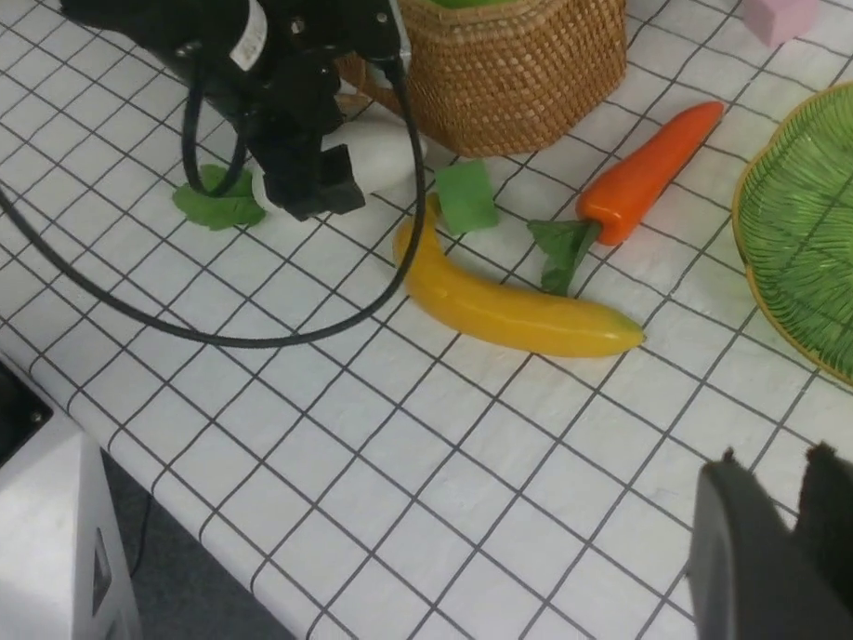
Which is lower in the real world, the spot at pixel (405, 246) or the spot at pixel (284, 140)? spot at pixel (405, 246)
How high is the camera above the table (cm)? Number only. 47.2
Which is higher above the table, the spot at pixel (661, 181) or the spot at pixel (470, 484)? spot at pixel (661, 181)
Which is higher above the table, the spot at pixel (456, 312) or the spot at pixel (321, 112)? spot at pixel (321, 112)
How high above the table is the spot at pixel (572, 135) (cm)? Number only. 0.0
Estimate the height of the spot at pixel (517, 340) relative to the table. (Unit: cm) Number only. 1.7
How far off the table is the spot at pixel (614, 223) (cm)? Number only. 2.4
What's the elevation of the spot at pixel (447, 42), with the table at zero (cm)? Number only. 11.2
